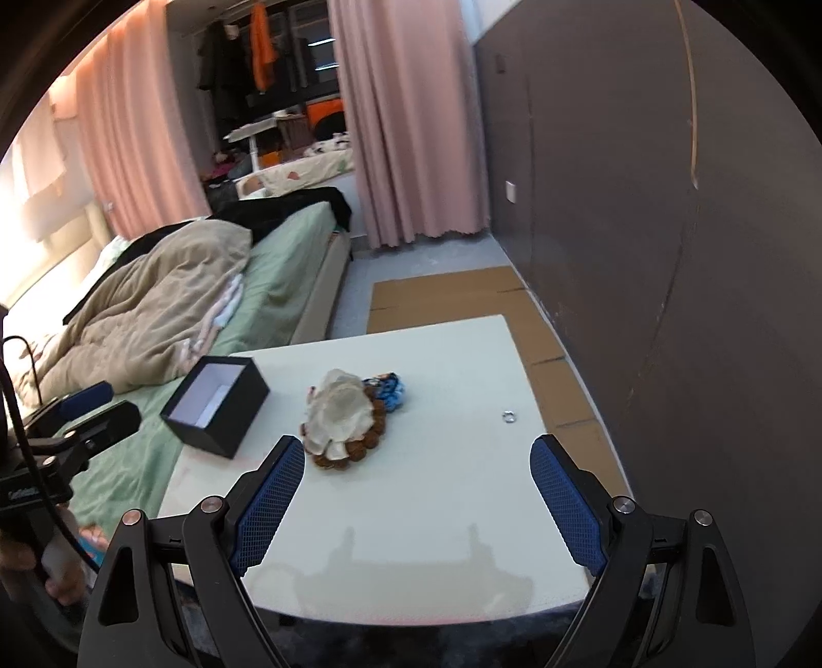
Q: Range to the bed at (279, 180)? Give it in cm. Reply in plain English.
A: Looks like 150.5 centimetres.
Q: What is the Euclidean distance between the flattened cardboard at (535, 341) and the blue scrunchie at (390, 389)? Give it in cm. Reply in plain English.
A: Close to 81.5 centimetres.
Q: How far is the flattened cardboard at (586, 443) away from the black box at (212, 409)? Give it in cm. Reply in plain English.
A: My estimate is 81.7 centimetres.
